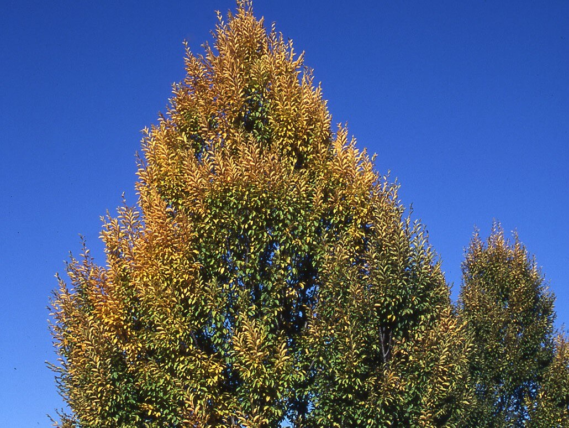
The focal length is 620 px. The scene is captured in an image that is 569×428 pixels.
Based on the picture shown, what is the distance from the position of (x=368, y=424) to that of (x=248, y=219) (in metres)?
7.20

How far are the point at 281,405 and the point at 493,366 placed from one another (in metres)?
18.3

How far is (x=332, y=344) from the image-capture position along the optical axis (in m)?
18.4

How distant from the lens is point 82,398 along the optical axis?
66.2 feet

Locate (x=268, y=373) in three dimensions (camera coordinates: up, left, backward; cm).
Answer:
(-463, 46, -1803)

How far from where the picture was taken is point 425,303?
19109 millimetres

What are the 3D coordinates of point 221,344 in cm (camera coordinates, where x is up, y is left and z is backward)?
(-404, 195, -1927)

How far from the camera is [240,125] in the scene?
73.4ft

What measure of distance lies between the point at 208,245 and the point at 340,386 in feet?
19.7

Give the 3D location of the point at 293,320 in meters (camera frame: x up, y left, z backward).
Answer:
(-3.57, -0.29, -20.84)

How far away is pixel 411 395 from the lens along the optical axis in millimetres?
18344

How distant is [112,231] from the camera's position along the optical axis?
838 inches

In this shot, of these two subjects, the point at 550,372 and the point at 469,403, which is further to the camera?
the point at 550,372

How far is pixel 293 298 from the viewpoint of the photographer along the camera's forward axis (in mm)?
20484

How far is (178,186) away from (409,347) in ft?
30.3

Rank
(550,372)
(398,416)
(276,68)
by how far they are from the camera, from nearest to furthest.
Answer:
(398,416) → (276,68) → (550,372)

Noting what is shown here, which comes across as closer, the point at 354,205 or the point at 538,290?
the point at 354,205

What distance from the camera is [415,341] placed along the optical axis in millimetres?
18969

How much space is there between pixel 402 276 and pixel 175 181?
26.9 ft

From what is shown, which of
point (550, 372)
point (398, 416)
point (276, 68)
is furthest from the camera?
point (550, 372)

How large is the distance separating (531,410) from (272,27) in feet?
74.9

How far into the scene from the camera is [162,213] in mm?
20125

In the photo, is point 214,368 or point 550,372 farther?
point 550,372
